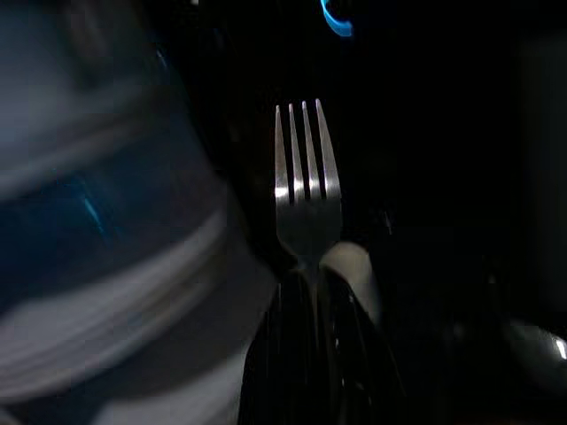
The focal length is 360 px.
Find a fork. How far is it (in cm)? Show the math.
Position in the image: (307, 216)
Endpoints: (275, 212), (340, 209)
Apparent size = √((340 − 275)² + (212 − 209)²) = 65 px
Actual size ≈ 2.1 cm
Distance = focal length × actual size ÷ apparent size = 360 × 2.1 ÷ 65 = 11.6 cm
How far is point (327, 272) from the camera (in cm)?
9.9
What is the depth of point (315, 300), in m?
0.091
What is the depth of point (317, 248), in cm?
11.0
